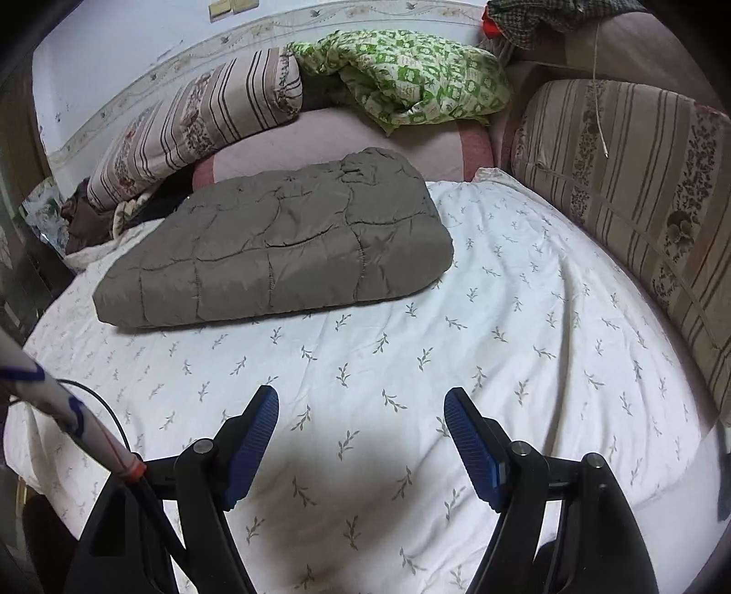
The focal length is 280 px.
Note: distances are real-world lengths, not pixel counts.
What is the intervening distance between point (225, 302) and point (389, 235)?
19.3 centimetres

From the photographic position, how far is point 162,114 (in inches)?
19.79

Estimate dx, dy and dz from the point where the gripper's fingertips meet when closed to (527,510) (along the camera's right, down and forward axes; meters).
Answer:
(0.039, 0.010, -0.083)

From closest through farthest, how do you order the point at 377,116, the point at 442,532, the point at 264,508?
the point at 442,532 < the point at 264,508 < the point at 377,116

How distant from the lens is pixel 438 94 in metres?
0.424

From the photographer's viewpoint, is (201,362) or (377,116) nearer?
(201,362)

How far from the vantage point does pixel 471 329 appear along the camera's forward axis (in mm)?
274

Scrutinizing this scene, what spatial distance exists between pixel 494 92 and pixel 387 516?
30.72 inches

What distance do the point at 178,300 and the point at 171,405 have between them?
0.122 metres

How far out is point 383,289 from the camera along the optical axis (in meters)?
0.305

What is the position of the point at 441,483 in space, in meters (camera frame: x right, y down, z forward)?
(0.060, 0.124, 0.175)

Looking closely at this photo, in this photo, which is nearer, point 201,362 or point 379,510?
point 379,510

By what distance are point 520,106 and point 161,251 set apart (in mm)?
819

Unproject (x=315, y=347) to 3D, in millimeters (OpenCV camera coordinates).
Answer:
(-47, 33, 293)

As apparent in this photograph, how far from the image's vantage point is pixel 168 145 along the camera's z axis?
1.680ft

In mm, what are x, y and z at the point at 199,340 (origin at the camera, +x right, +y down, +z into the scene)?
(-208, 33, 322)

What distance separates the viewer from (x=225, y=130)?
526 millimetres

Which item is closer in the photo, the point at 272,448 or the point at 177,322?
the point at 272,448

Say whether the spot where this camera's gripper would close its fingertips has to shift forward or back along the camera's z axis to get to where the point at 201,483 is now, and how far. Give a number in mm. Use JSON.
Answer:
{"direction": "back", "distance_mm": 74}

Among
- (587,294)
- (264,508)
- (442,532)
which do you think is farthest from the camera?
(587,294)

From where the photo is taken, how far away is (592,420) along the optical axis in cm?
16.8

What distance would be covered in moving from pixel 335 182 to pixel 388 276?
169 mm

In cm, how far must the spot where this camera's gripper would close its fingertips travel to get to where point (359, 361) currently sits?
14.3

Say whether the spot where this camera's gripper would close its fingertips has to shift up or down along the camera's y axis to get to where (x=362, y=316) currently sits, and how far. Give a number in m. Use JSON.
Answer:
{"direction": "up", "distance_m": 0.035}

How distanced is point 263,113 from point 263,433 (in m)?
0.708

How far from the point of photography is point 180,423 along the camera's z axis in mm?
233

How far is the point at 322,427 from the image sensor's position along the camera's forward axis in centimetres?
22.4
